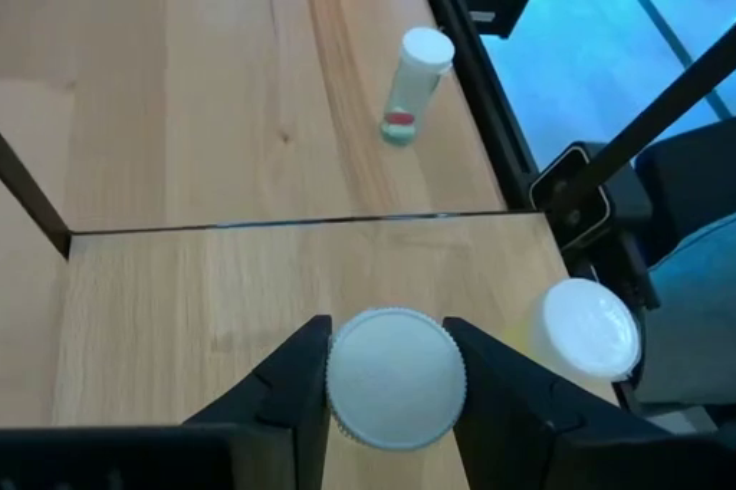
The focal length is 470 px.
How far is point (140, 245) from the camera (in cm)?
17.2
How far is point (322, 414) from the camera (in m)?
0.085
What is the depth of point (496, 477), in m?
0.080
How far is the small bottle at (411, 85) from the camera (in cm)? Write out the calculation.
Actual size ≈ 2.3 cm
Endpoints: (392, 81), (434, 91)
Size in the image = sqrt((434 - 392)^2 + (91 - 81)^2) = 43 px
Distance from the camera = focal length * actual size / size in the image = 470 * 2.3 / 43 = 25.1 cm
